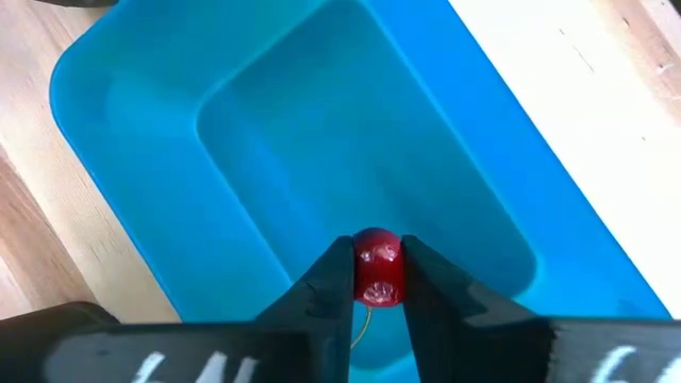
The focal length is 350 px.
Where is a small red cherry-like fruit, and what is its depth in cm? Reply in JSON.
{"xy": [379, 260], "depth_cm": 9.5}
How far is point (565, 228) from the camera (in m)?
0.152
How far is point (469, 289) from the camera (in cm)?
6.9
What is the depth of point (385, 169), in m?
0.166
